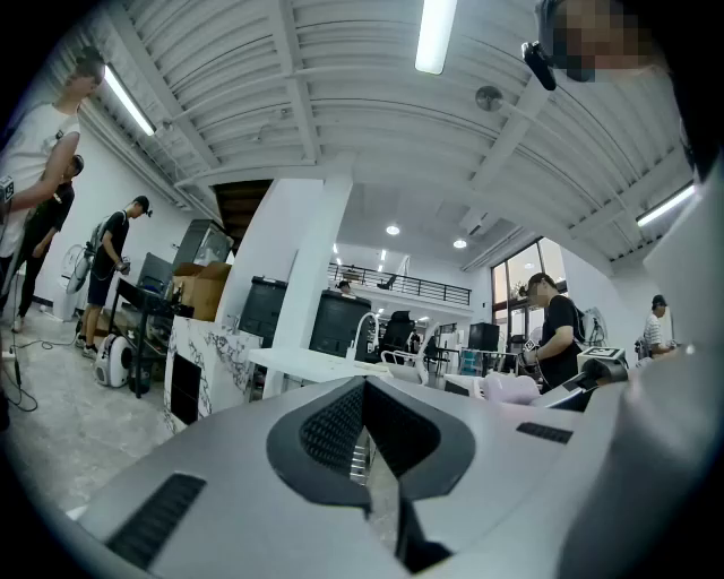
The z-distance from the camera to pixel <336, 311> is 1549 millimeters.
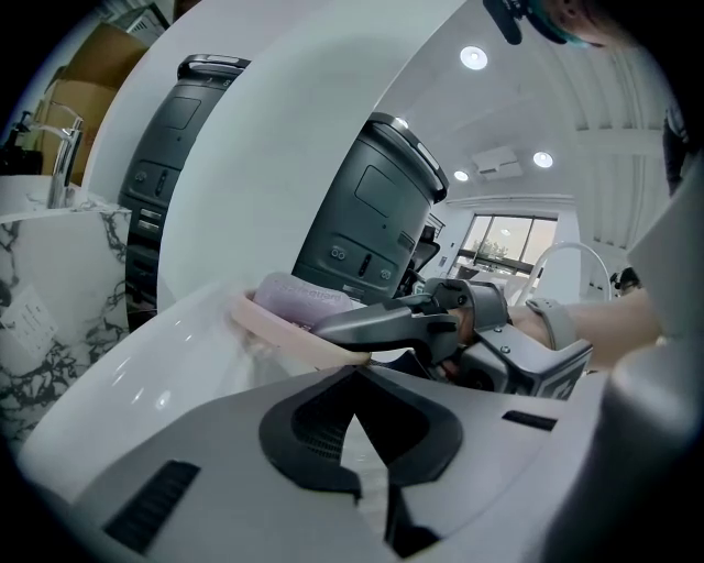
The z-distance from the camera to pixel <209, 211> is 165 millimeters.
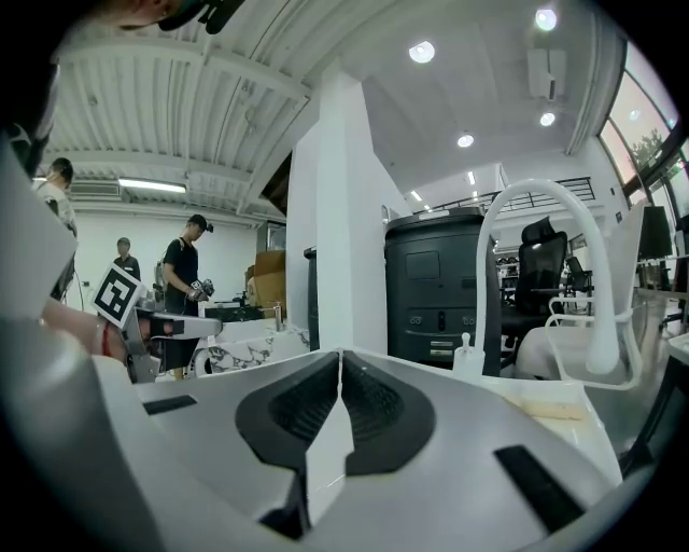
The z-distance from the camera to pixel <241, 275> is 3298 millimeters.
